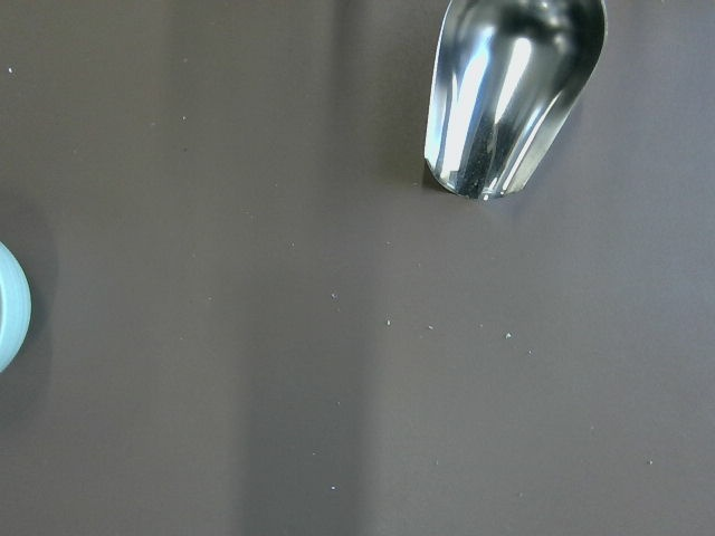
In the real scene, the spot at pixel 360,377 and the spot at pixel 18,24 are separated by 370 millimetres, point to point.
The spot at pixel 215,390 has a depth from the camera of 368 millimetres.
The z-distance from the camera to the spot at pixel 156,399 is 373 millimetres.
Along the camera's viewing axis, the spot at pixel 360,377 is 356 millimetres out.
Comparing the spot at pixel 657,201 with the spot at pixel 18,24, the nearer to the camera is the spot at pixel 657,201.
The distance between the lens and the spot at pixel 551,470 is 340 millimetres.
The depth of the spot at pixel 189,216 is 372 millimetres.
